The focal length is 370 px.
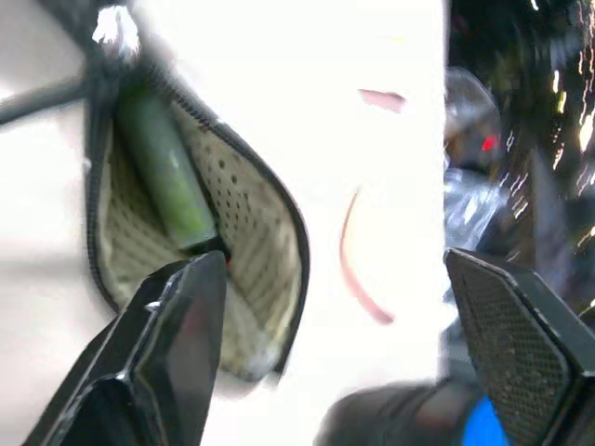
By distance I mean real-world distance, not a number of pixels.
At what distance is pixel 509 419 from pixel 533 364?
17 mm

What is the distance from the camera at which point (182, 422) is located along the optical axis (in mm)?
67

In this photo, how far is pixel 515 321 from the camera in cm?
6.9

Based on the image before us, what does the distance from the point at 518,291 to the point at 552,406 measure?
0.065ft

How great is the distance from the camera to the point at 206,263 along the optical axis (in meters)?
0.089

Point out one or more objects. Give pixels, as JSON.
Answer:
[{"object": "highlighter", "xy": [166, 172]}]

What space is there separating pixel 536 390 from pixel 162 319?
67mm

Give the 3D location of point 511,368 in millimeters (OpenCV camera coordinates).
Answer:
(43, 28, 71)

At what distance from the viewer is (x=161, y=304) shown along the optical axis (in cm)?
6.7

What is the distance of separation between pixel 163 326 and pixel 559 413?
6.8cm

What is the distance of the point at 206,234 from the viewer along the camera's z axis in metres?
0.194

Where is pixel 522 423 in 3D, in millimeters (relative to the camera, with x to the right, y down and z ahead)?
(44, 38, 69)

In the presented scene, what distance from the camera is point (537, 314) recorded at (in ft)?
0.210

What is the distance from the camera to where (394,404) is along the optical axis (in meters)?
0.341

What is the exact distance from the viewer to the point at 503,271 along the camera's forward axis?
0.076m
